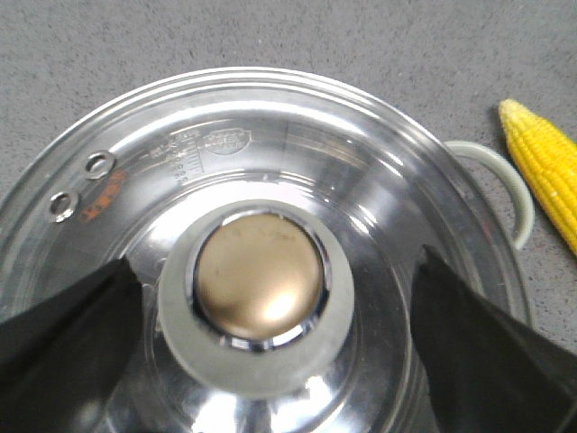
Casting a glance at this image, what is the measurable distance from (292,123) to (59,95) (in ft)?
0.833

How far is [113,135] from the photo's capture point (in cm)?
20.7

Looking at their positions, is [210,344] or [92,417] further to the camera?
[210,344]

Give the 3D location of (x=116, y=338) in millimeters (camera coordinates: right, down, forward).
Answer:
(-36, 30, 93)

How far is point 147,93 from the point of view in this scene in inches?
8.64

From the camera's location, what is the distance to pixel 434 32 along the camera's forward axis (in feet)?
1.445

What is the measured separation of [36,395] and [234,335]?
0.210 ft

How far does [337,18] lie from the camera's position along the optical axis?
0.441 m

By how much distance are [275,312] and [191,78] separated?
14.4 cm

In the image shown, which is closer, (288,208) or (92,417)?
(92,417)

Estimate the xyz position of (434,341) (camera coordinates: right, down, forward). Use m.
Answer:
(0.032, 0.032, 0.099)

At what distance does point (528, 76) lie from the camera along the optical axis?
425 millimetres

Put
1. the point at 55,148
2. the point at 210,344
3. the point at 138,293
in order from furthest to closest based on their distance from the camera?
1. the point at 55,148
2. the point at 210,344
3. the point at 138,293

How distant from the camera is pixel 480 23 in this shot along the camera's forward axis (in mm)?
449

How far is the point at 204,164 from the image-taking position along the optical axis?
238mm

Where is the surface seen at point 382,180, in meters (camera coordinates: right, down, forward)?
(0.049, -0.008, 0.234)

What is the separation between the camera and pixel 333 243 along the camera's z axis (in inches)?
6.19

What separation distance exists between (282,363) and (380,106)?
146mm

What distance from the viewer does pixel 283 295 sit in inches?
5.13

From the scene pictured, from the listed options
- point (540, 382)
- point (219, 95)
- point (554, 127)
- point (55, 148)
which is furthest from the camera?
point (554, 127)

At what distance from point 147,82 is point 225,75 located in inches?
7.56

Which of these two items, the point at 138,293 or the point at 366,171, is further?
the point at 366,171
